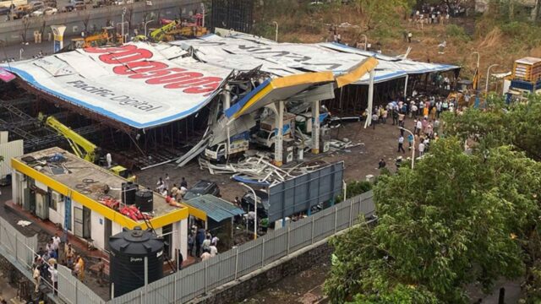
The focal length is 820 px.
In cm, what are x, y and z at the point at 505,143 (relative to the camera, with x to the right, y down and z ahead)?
(808, -28, 2816)

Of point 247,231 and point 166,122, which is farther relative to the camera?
point 166,122

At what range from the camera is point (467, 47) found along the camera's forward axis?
6681 centimetres

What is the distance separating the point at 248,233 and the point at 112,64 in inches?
722

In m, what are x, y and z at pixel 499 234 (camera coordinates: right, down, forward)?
(6.19, 2.23, 22.20)

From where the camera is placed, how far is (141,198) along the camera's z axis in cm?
2841

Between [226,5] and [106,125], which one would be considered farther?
[226,5]

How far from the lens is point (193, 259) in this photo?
96.8ft

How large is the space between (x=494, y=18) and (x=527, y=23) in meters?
2.93

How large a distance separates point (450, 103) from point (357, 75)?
36.0ft

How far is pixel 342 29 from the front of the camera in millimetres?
73688

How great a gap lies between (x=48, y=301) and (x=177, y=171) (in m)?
14.2

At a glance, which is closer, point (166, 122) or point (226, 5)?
point (166, 122)

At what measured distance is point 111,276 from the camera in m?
25.5

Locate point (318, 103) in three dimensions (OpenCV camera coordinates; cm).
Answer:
(239, -244, 4109)

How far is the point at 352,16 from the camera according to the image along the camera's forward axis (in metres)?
76.0

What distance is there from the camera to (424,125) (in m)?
46.3

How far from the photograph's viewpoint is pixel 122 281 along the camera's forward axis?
82.5 ft

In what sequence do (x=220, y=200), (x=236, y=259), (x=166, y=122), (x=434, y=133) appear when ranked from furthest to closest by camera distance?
(x=434, y=133) → (x=166, y=122) → (x=220, y=200) → (x=236, y=259)

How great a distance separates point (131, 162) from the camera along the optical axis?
127ft

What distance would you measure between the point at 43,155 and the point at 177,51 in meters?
16.5

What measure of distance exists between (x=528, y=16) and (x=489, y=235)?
184 feet

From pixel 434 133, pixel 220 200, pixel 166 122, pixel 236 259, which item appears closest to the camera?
pixel 236 259
